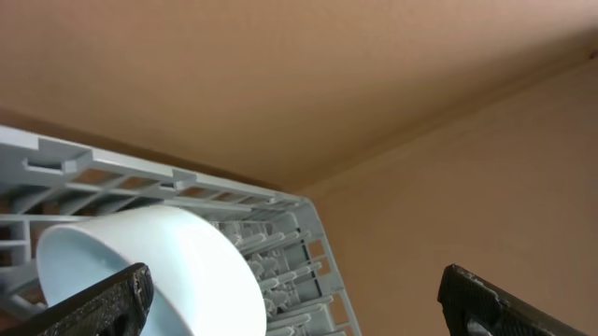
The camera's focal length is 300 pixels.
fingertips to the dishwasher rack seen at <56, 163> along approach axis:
9.3 cm
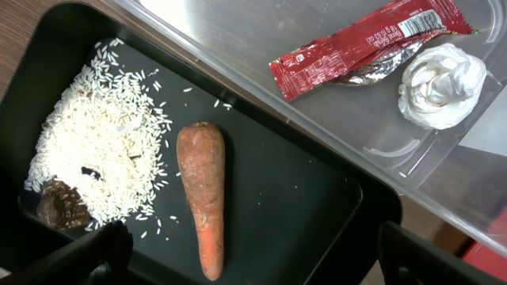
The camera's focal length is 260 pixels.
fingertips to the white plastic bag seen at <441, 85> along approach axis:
8.9 cm
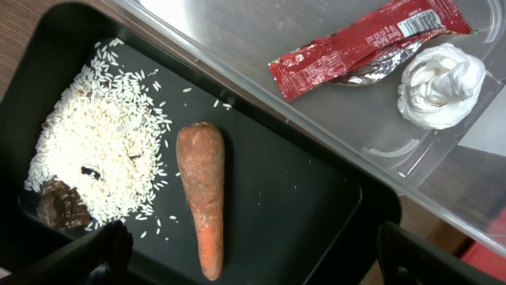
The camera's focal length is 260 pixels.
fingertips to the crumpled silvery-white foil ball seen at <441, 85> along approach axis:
8.9 cm
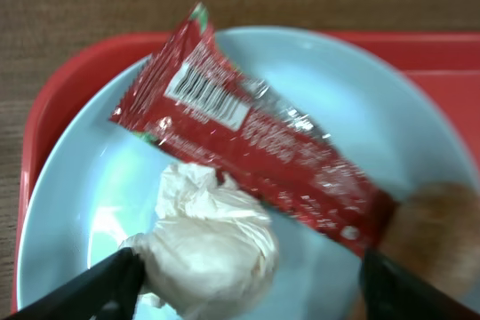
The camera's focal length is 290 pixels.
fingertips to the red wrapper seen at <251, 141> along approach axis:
3.5 cm
